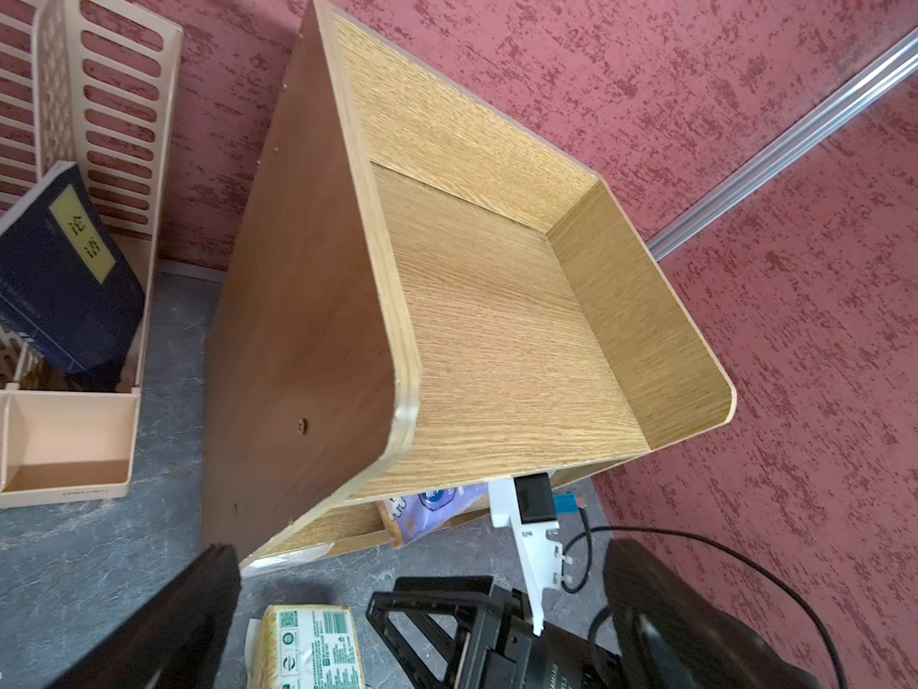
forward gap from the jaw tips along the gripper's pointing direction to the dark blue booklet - 25 cm.
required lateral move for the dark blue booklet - Left.
